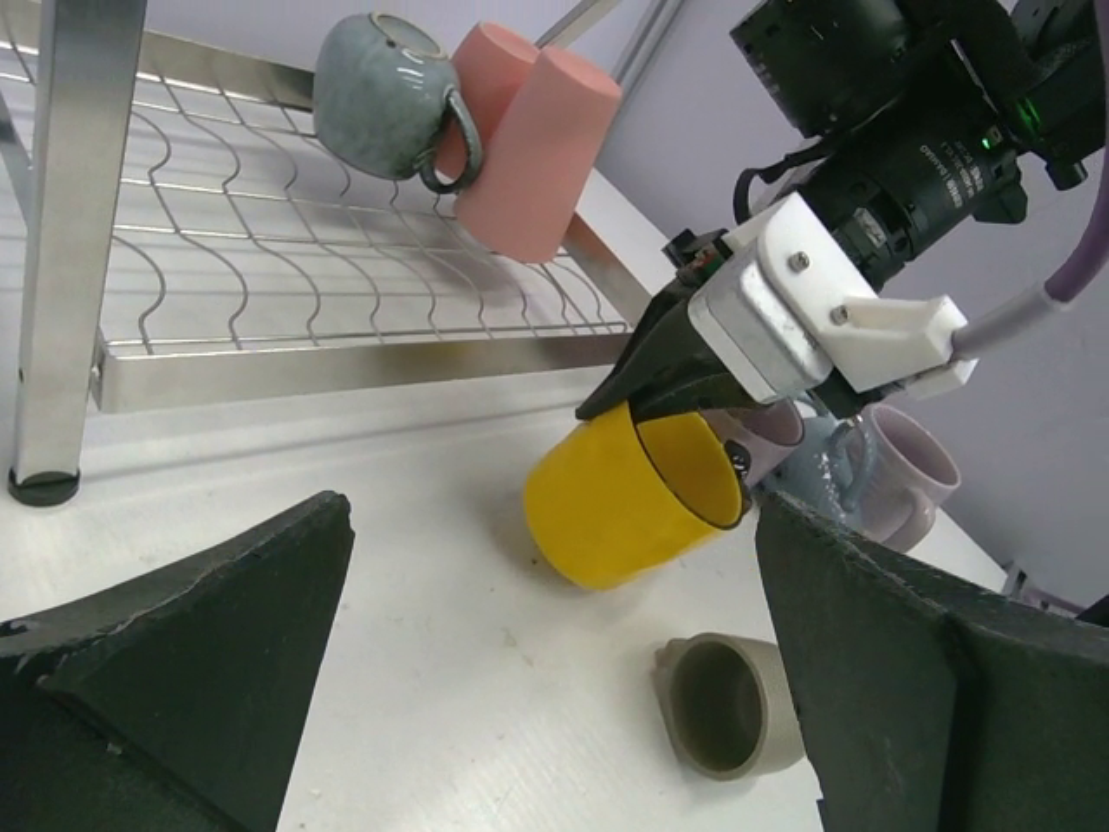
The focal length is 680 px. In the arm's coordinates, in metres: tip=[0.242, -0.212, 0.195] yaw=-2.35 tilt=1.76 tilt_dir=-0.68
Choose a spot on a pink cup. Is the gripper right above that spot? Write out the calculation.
Pink cup: pixel (544, 146)
Spot straight below the gripper: (324, 804)
Offset right in the picture ≈ 0.003 m
Offset up in the picture ≈ 0.364 m
Picture right, in the arm's axes = (cos(yaw), sin(yaw)) = (cos(-2.35), sin(-2.35)) = (-0.703, -0.711)
Picture up, in the arm's axes = (-sin(yaw), cos(yaw)) = (0.711, -0.703)
Move = offset right * picture right + offset up * picture up = 0.003 * (-0.703, -0.711) + 0.364 * (0.711, -0.703) = (0.257, -0.258) m
Target = tip + move = (0.242, -0.212) + (0.257, -0.258) = (0.499, -0.470) m
Length of the move = sqrt(0.257^2 + (-0.258)^2) = 0.364 m
Lined up (within 0.02 m)? 0.364 >= 0.02, so no
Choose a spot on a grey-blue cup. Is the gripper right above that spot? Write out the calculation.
Grey-blue cup: pixel (387, 96)
Spot straight below the gripper: (324, 804)
Offset right in the picture ≈ -0.101 m, after correcting for the viewing angle (in raw pixels, the point is right of the landing spot)
Offset up in the picture ≈ 0.364 m
Picture right, in the arm's axes = (cos(yaw), sin(yaw)) = (cos(-2.35), sin(-2.35)) = (-0.703, -0.711)
Picture up, in the arm's axes = (-sin(yaw), cos(yaw)) = (0.711, -0.703)
Move = offset right * picture right + offset up * picture up = -0.101 * (-0.703, -0.711) + 0.364 * (0.711, -0.703) = (0.330, -0.184) m
Target = tip + move = (0.242, -0.212) + (0.330, -0.184) = (0.572, -0.396) m
Length of the move = sqrt(0.330^2 + (-0.184)^2) = 0.378 m
Lined up (within 0.02 m)? 0.378 >= 0.02, so no
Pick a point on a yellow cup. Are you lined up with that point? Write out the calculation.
Yellow cup: pixel (626, 494)
Spot straight below the gripper: (324, 804)
Offset right in the picture ≈ 0.083 m
Offset up in the picture ≈ 0.123 m
Picture right, in the arm's axes = (cos(yaw), sin(yaw)) = (cos(-2.35), sin(-2.35)) = (-0.703, -0.711)
Picture up, in the arm's axes = (-sin(yaw), cos(yaw)) = (0.711, -0.703)
Move = offset right * picture right + offset up * picture up = 0.083 * (-0.703, -0.711) + 0.123 * (0.711, -0.703) = (0.029, -0.145) m
Target = tip + move = (0.242, -0.212) + (0.029, -0.145) = (0.271, -0.357) m
Length of the move = sqrt(0.029^2 + (-0.145)^2) = 0.148 m
Lined up (within 0.02 m)? 0.148 >= 0.02, so no
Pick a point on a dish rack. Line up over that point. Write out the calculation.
Dish rack: pixel (214, 264)
Spot straight below the gripper: (324, 804)
Offset right in the picture ≈ -0.152 m
Offset up in the picture ≈ 0.276 m
Picture right, in the arm's axes = (cos(yaw), sin(yaw)) = (cos(-2.35), sin(-2.35)) = (-0.703, -0.711)
Picture up, in the arm's axes = (-sin(yaw), cos(yaw)) = (0.711, -0.703)
Move = offset right * picture right + offset up * picture up = -0.152 * (-0.703, -0.711) + 0.276 * (0.711, -0.703) = (0.303, -0.086) m
Target = tip + move = (0.242, -0.212) + (0.303, -0.086) = (0.545, -0.298) m
Length of the move = sqrt(0.303^2 + (-0.086)^2) = 0.315 m
Already lined up (within 0.02 m)? 0.315 >= 0.02, so no
